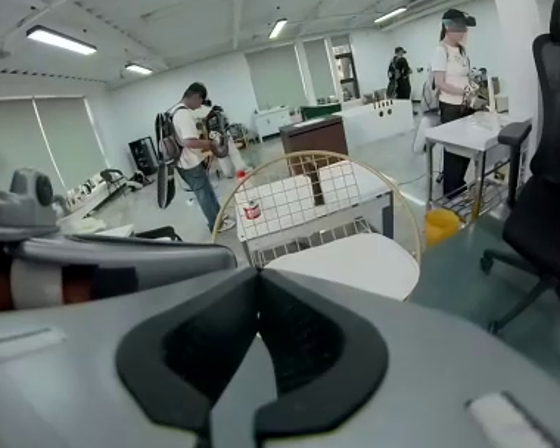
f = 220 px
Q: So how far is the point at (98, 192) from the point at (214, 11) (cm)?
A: approximately 440.9 centimeters
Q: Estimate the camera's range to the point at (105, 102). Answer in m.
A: approximately 3.974 meters
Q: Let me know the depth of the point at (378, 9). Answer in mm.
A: approximately 3384 millimeters
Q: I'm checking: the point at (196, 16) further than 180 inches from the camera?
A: no
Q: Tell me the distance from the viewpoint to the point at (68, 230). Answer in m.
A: approximately 2.640 meters
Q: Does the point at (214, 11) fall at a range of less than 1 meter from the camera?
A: no
